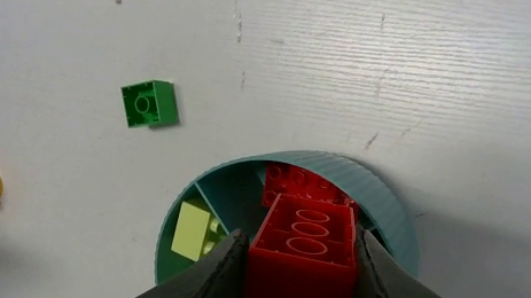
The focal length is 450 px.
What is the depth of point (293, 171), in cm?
27.4
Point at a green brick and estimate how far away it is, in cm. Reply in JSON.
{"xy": [149, 102], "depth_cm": 33.9}
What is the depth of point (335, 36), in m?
0.307
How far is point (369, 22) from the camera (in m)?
0.298
